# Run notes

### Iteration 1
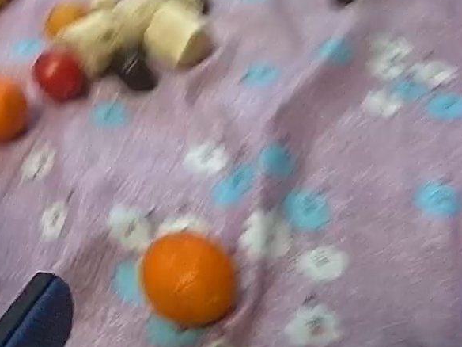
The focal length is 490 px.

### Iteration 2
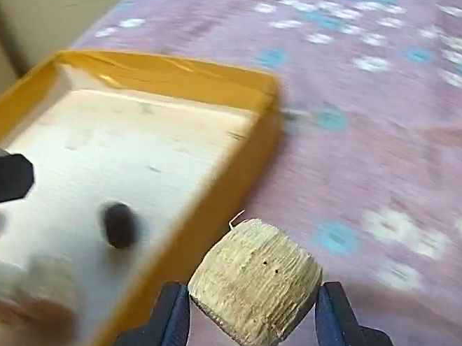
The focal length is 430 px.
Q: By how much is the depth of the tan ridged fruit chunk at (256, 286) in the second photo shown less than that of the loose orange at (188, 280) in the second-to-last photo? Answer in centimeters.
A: 4.6 cm
